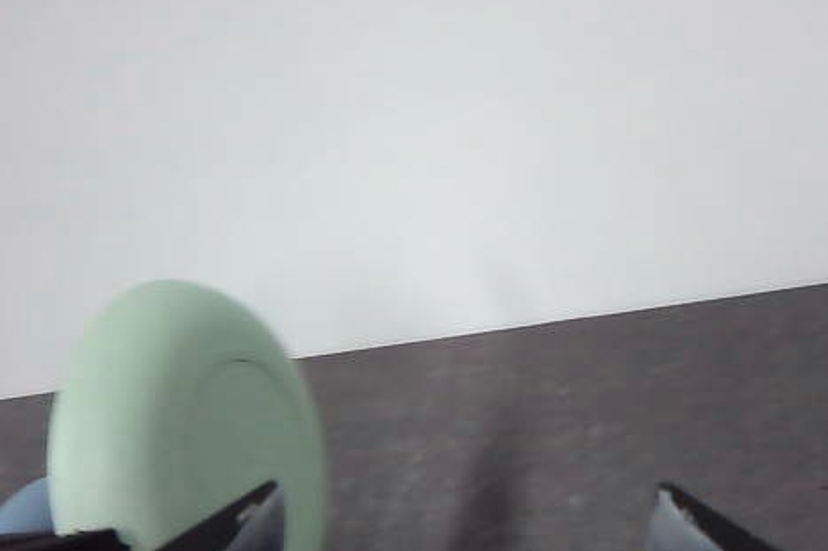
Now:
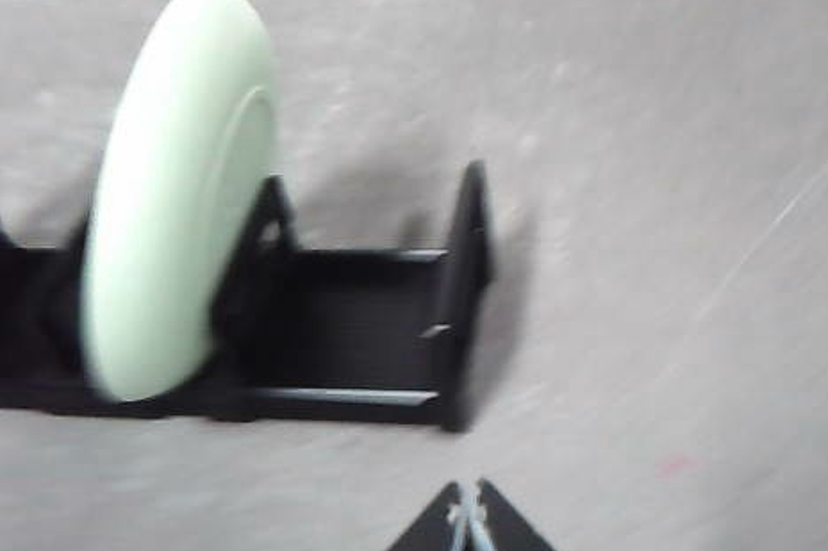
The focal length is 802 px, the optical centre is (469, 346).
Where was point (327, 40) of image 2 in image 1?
[400, 412]
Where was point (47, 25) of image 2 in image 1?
hidden
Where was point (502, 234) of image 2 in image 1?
out of view
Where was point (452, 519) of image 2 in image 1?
on the gripper
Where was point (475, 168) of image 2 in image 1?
out of view
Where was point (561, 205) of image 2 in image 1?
out of view
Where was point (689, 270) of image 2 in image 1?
out of view
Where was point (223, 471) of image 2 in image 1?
out of view
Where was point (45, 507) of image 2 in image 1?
out of view
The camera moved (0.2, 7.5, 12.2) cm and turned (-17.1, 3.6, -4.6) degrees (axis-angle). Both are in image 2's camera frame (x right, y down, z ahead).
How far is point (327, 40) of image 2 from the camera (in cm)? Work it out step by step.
Match in image 1: (400, 412)
Lens distortion: small
With the camera's turn undone = (400, 412) rotated by (17.1, -3.6, 4.6) degrees = (351, 161)
Disparity in y = 161 - 40 = 121 px
Pixels from centre = 161 - 346 = -185 px
Depth = (focal length * move down - pixels from centre * move ahead) / disparity = (802 * 7.5 - (-185) * 12.2) / 121 = (6015 - (-2257)) / 121 = 8272 / 121 = 68.4 cm
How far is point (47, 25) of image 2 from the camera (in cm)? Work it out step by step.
Match in image 1: hidden, so can't triangulate
Depth ≈ 75.6 cm
